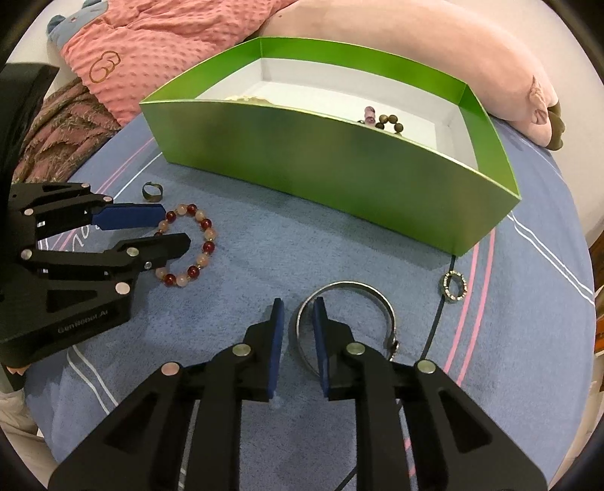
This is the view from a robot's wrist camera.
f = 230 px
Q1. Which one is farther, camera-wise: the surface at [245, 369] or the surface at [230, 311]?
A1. That would be the surface at [230, 311].

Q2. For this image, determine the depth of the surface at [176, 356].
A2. Close to 11.3 cm.

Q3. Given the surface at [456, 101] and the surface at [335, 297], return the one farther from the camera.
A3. The surface at [456, 101] is further away.

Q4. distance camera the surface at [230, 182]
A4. Its depth is about 17.5 cm.

